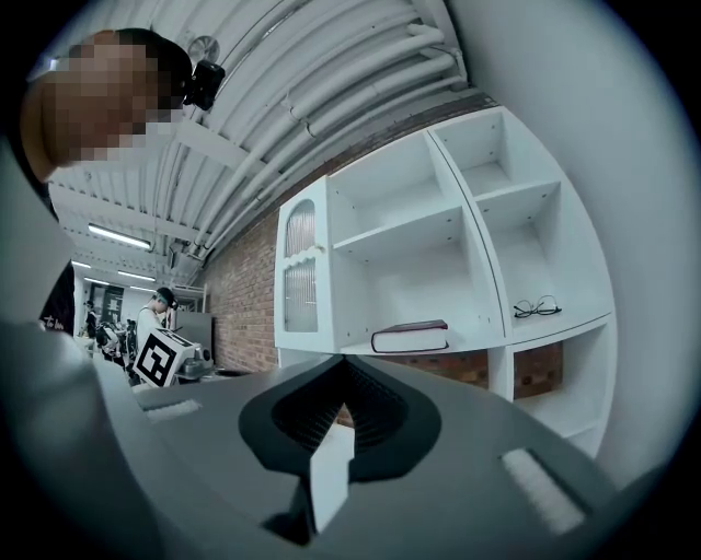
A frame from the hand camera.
What distance separates the book at (409, 336) from the camera? Round it.
Answer:
about 0.31 m
Tell me the distance between pixel (246, 139) and the book at (409, 336). Round it.
Answer:
about 1.94 m
What is the distance between pixel (324, 326) and pixel (265, 235), measured point to point? Round it.
Answer:
about 1.34 m
When you look at this picture and think about how far things are from the camera, which would you say is nearer, pixel (324, 326) or pixel (265, 235)?
Answer:
pixel (324, 326)
Determine whether pixel (246, 139) or pixel (282, 396) is closer to the camera.
Answer:
pixel (282, 396)
